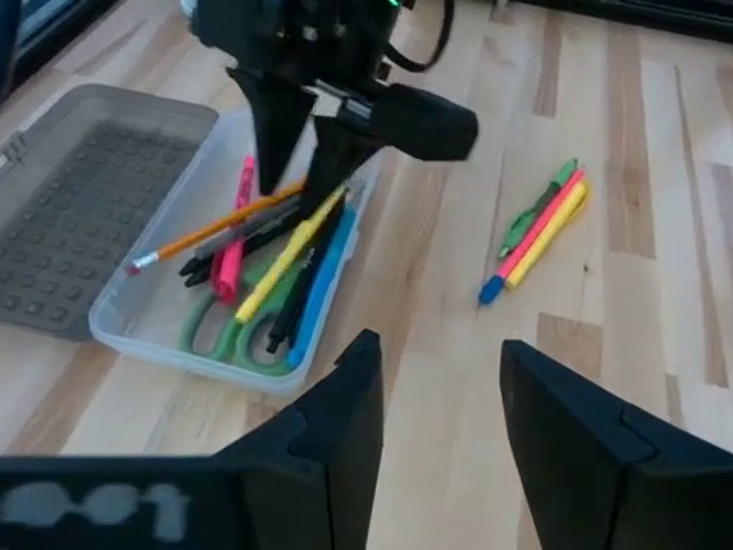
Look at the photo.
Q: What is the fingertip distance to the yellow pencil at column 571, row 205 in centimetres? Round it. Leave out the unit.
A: 34
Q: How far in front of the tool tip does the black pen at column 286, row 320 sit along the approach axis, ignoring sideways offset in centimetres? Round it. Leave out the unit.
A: 19
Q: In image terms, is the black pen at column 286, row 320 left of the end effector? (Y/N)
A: Y
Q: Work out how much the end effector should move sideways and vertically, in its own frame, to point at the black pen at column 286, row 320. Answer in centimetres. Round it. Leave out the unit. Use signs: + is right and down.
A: -8, 8
